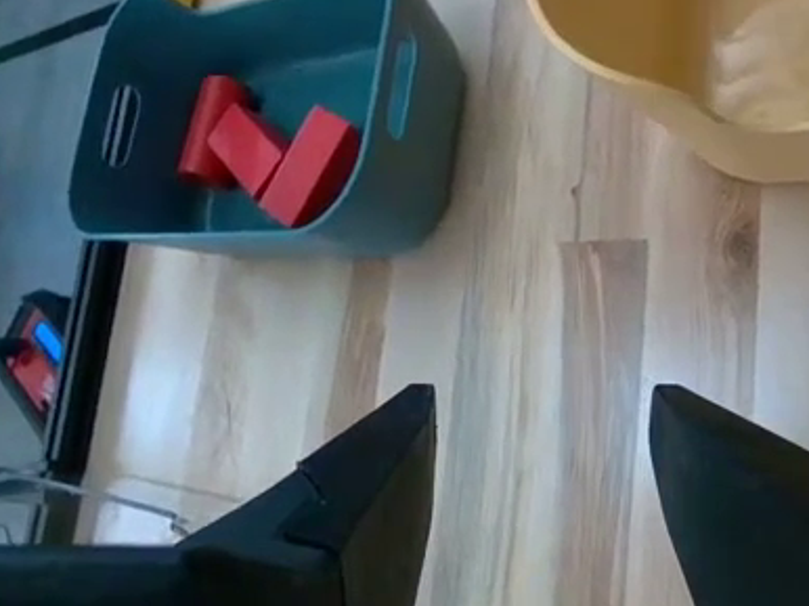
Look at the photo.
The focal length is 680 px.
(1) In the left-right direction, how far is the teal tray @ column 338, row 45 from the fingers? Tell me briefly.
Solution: 9.2 cm left, approximately.
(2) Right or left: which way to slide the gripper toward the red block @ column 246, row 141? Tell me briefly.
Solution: Left, no doubt.
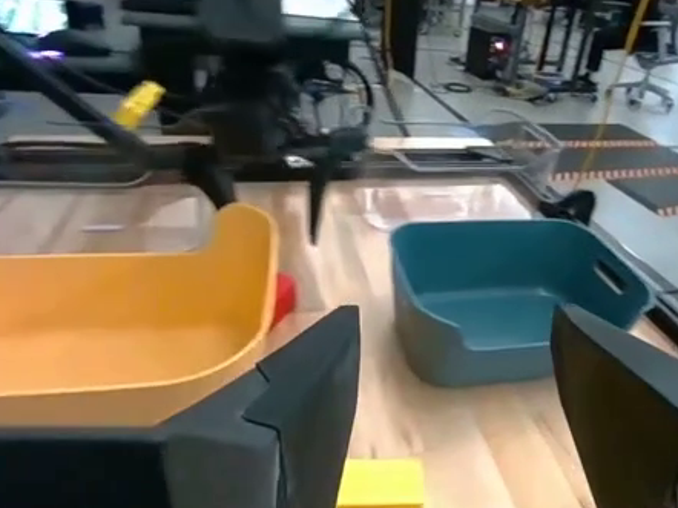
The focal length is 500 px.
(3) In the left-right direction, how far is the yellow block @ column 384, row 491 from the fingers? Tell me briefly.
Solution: 2.4 cm left, approximately.
